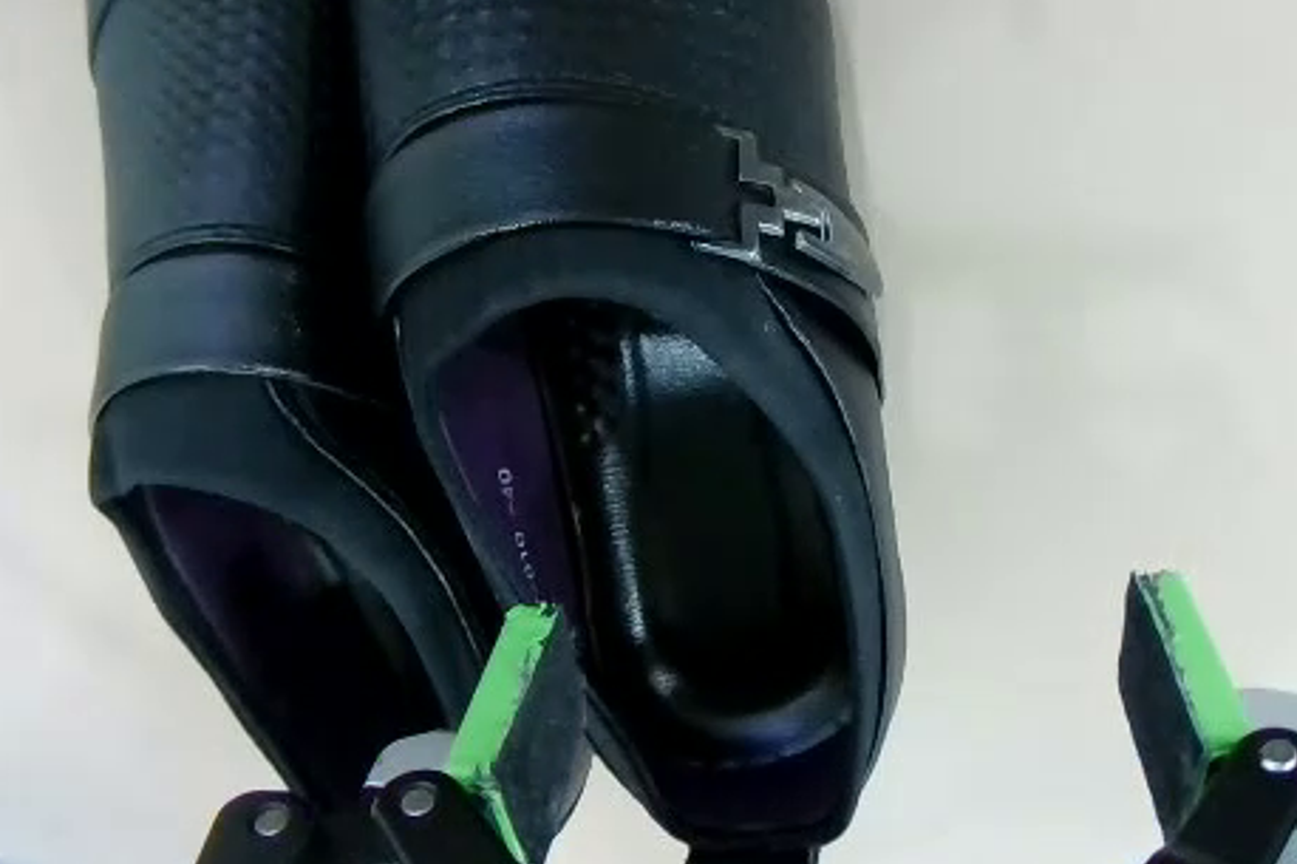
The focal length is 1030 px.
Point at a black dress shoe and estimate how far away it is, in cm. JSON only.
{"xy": [627, 279], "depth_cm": 13.7}
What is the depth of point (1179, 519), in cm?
24.5
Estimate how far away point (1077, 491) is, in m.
0.245
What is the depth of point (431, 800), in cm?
9.1
